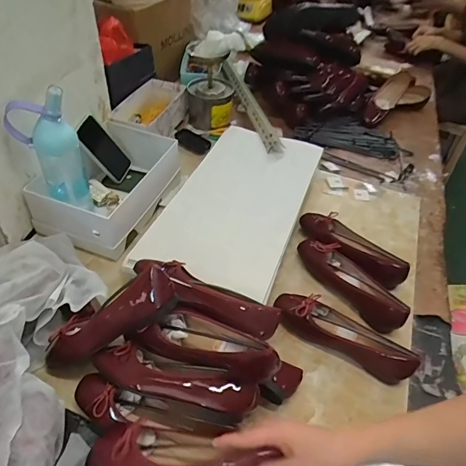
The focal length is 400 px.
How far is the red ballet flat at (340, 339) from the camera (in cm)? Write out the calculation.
Opposite edges: (277, 297), (409, 377)
Actual size ≈ 27.7 cm
Size in pixels = √((409 - 277)² + (377 - 297)²) = 154 px
Depth = focal length · actual size / size in pixels = 400 · 27.7 / 154 = 71.9 cm
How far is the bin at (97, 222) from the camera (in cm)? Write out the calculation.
Opposite edges: (153, 132), (75, 246)
Actual size ≈ 31.0 cm
Size in pixels = √((153 - 75)² + (246 - 132)²) = 138 px
Depth = focal length · actual size / size in pixels = 400 · 31.0 / 138 = 89.9 cm
